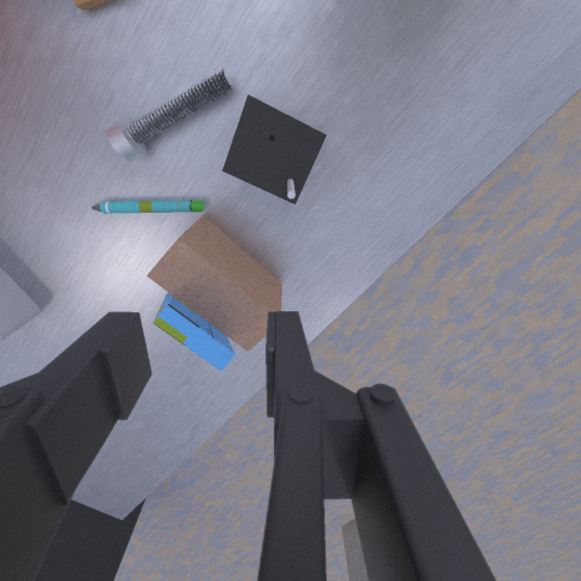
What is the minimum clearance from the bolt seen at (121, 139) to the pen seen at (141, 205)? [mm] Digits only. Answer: 35
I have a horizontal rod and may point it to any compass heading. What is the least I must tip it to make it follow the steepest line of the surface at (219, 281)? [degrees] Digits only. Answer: 1
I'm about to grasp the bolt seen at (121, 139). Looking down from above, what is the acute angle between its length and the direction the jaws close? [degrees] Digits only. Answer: 27
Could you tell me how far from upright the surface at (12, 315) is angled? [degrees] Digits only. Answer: 0
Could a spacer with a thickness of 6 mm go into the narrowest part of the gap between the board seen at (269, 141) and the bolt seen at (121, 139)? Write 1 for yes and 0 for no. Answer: 1
